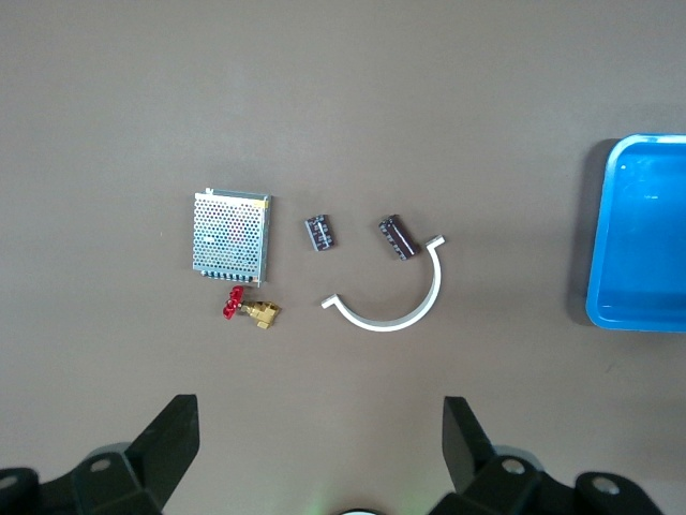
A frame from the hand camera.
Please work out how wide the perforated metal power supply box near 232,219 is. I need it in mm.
Just about 104 millimetres.
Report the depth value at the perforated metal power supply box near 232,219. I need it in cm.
Close to 57.7 centimetres.
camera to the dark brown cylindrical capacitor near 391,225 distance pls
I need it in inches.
About 22.8 inches from the camera.
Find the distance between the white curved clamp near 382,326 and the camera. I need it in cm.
I'd say 61.3 centimetres.
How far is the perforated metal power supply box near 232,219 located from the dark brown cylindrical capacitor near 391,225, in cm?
22.2 centimetres or so.
